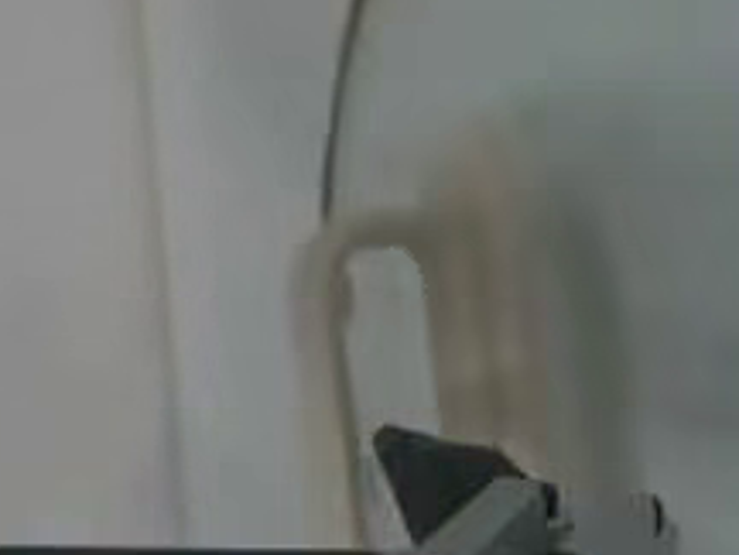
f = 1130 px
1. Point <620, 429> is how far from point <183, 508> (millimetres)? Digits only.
396
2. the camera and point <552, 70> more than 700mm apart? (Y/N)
N.
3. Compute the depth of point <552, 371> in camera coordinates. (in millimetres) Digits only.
308
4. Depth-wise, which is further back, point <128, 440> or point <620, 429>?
point <128, 440>
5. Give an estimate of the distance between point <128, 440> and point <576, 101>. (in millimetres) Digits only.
404
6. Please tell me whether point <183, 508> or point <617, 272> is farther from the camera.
point <183, 508>
